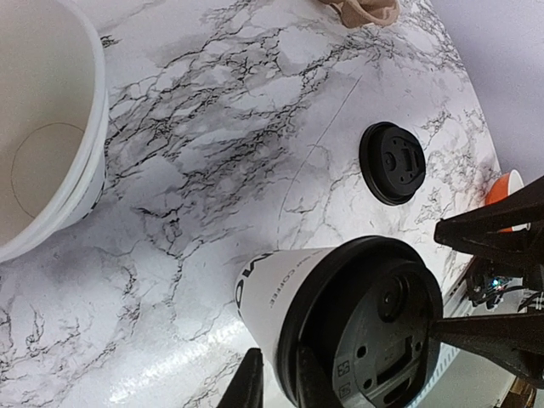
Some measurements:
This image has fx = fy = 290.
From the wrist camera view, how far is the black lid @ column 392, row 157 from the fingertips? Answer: 9 inches
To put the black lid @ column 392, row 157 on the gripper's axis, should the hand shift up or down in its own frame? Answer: up
